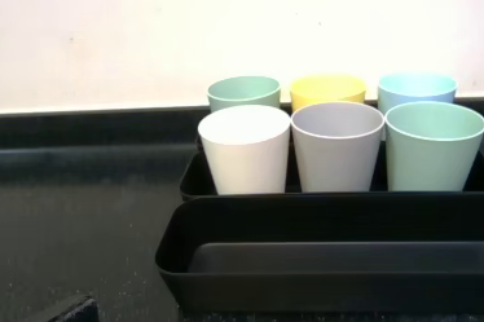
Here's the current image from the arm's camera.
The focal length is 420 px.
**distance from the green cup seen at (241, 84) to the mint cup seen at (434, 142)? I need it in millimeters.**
211 mm or so.

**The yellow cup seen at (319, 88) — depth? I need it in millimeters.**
413 mm or so.

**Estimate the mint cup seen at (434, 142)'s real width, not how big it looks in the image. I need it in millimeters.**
Looks like 65 mm.

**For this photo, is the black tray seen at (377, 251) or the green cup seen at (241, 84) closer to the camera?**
the black tray

